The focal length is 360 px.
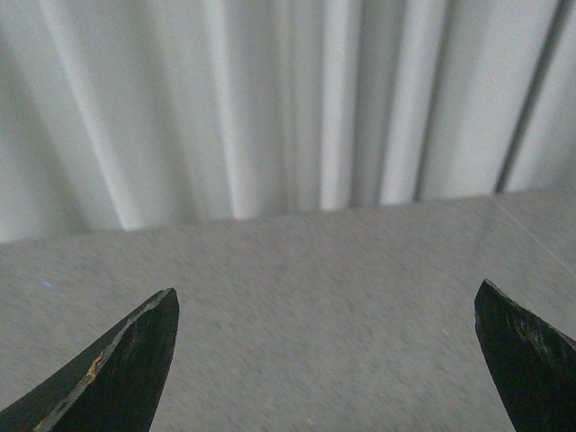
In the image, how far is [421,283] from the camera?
0.365m

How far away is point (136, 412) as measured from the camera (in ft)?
0.257

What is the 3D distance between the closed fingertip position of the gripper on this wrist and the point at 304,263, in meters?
0.299

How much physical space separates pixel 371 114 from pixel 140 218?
318 mm

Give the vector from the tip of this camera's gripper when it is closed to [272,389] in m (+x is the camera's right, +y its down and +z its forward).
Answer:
(-0.021, 0.108, 0.174)

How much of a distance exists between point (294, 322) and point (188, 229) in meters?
0.210

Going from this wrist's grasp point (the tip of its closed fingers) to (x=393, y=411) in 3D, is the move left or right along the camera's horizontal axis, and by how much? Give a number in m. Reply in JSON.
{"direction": "right", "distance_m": 0.068}

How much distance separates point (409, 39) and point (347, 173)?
0.166 m

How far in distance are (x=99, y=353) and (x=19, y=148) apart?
440 millimetres

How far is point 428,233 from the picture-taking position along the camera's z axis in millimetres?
437

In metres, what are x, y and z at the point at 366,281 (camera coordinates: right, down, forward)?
(0.082, 0.062, 0.373)

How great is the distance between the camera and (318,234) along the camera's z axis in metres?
0.447

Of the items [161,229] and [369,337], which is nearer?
[369,337]

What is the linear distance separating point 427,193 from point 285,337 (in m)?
0.312

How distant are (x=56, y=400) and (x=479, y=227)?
469mm

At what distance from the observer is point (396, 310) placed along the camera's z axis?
1.106 ft

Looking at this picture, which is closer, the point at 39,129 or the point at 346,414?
the point at 346,414

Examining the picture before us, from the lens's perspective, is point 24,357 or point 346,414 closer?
point 346,414

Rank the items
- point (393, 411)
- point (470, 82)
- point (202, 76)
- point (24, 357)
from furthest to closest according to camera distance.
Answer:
point (470, 82), point (202, 76), point (24, 357), point (393, 411)

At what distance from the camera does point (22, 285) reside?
15.10 inches

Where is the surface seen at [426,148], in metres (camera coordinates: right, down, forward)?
(0.182, -0.096, 0.471)

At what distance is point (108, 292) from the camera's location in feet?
1.217

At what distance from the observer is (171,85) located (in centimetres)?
38.8

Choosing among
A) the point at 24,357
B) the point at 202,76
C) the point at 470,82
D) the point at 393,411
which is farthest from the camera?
the point at 470,82

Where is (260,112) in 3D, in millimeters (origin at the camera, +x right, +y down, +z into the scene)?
(-31, -125, 410)

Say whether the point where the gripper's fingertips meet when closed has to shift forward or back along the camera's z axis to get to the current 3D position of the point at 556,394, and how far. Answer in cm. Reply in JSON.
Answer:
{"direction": "back", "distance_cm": 3.0}

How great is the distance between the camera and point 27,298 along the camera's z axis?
0.368 metres
